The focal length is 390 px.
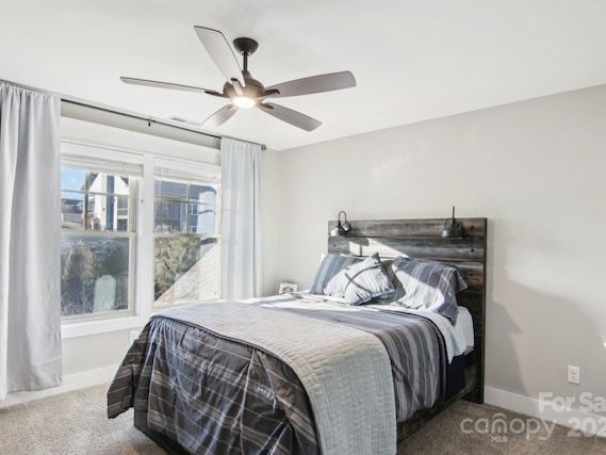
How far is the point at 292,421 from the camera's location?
5.23 feet

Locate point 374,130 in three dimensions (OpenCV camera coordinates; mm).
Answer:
(728, -988, 3927)

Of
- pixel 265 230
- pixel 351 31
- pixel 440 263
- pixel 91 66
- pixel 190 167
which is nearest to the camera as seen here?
pixel 351 31

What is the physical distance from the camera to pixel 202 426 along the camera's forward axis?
1.99 m

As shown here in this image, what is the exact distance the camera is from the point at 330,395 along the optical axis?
5.65 ft

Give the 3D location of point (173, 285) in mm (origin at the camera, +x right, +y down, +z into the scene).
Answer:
(-1352, 599, 4041)

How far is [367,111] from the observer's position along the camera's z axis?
335 cm

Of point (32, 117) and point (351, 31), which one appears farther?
point (32, 117)

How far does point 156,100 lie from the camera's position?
3.20 meters

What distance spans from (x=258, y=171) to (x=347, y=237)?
1.35 metres

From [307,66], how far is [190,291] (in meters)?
2.71

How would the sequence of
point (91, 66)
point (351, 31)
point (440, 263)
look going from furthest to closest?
point (440, 263)
point (91, 66)
point (351, 31)

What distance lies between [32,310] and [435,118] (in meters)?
3.65

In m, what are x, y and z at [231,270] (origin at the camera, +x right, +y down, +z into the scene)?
(-0.79, 0.47, 4.28)

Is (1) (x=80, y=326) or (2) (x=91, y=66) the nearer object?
(2) (x=91, y=66)

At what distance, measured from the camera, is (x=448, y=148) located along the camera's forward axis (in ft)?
11.1

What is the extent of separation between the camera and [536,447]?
2.44 m

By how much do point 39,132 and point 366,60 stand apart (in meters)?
2.53

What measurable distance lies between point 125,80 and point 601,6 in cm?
244

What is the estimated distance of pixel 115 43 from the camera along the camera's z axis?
2.26 meters

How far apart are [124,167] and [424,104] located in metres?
2.73

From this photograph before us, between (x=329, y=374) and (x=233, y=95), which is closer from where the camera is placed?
(x=329, y=374)

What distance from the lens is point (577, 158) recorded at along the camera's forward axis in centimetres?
274
